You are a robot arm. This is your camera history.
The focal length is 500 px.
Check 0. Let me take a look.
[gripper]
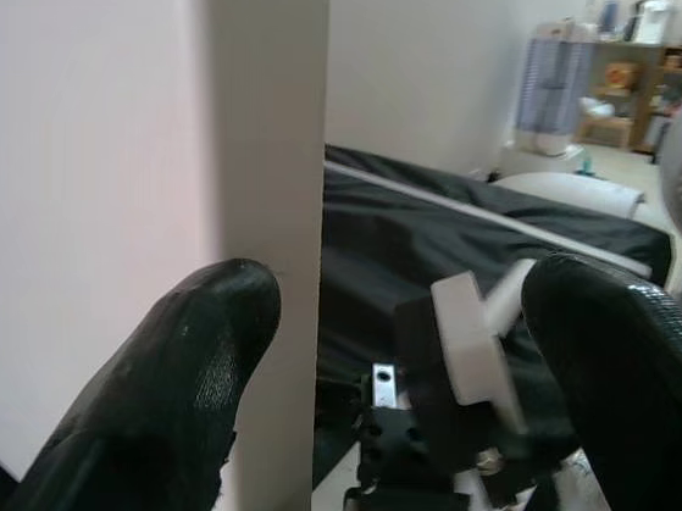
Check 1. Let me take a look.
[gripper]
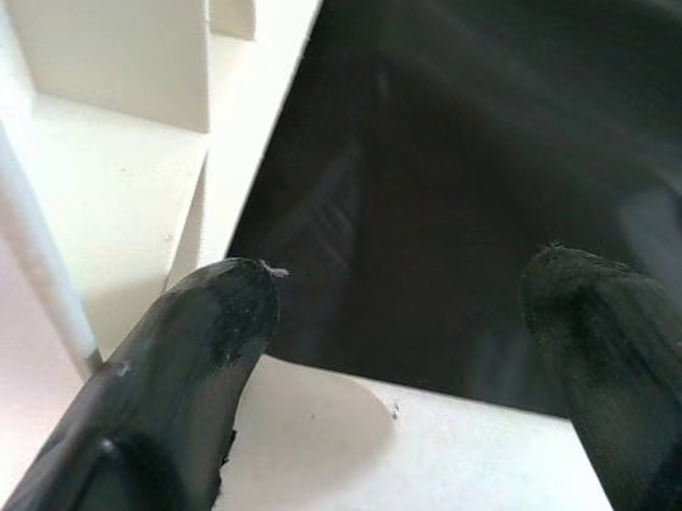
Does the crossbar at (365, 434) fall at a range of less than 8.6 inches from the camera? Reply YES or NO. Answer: YES
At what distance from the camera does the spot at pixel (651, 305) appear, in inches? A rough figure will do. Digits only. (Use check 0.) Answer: 3
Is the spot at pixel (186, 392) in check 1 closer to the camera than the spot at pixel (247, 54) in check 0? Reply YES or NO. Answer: YES
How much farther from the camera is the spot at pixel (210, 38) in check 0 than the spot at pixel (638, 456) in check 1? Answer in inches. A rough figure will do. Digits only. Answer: 1
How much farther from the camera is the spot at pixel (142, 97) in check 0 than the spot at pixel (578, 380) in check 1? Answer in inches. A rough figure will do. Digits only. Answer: 1
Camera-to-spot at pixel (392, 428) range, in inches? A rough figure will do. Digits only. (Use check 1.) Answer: 4
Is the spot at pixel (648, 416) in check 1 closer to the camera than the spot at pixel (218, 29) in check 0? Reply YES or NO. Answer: YES
